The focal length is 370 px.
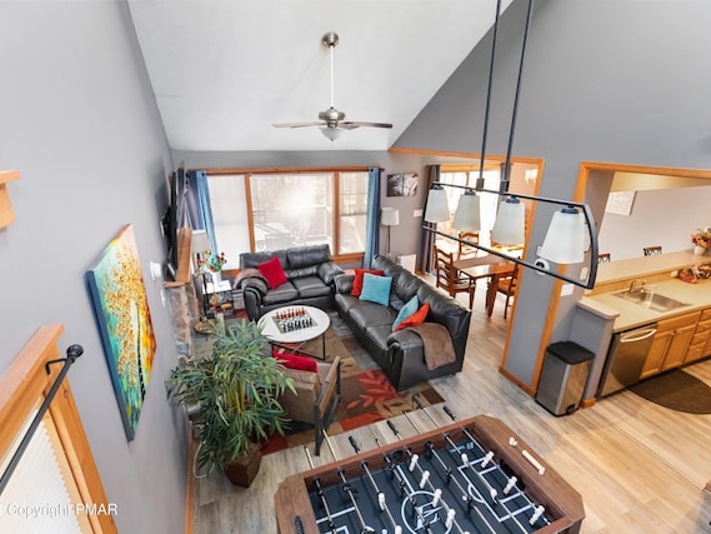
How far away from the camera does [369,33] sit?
3.69 meters

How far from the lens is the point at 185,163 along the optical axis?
550 centimetres

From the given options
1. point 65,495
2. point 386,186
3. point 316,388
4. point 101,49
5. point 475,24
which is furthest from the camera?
point 386,186

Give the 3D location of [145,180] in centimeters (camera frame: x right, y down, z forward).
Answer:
(-158, -65, 276)

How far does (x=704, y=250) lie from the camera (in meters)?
5.04

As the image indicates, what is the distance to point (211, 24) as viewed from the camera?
3.25 metres

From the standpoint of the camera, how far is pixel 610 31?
9.35 ft

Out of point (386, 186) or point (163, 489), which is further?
point (386, 186)

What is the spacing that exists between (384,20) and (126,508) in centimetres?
415

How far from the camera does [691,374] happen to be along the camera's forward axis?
14.3ft

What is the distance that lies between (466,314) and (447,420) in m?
1.16

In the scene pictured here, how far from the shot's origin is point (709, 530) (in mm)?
2668

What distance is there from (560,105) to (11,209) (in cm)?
378

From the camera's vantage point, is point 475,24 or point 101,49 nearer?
point 101,49

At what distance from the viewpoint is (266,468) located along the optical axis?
317 centimetres

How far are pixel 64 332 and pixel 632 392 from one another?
5.12m

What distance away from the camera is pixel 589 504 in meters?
2.86

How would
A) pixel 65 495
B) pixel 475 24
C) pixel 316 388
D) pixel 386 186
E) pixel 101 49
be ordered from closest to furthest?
pixel 65 495
pixel 101 49
pixel 316 388
pixel 475 24
pixel 386 186

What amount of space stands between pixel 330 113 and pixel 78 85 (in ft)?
7.06

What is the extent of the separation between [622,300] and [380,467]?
3654 millimetres

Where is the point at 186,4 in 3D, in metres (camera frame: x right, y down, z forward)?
(-1.39, -2.16, 3.02)

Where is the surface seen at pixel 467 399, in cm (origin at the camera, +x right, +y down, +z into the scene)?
(123, 144, 398)

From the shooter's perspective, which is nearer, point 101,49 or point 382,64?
point 101,49
